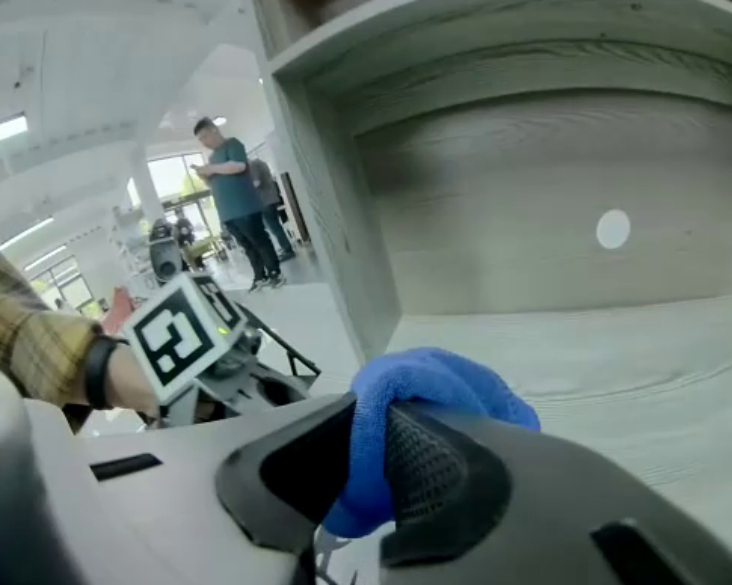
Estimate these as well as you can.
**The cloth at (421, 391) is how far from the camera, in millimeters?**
94 millimeters

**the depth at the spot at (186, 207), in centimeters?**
287.1 centimeters

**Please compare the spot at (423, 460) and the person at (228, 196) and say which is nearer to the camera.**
the spot at (423, 460)

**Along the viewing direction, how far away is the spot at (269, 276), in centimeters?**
230.7 centimeters

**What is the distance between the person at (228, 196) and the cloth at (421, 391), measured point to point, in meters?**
2.200 meters

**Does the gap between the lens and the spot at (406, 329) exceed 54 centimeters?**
no

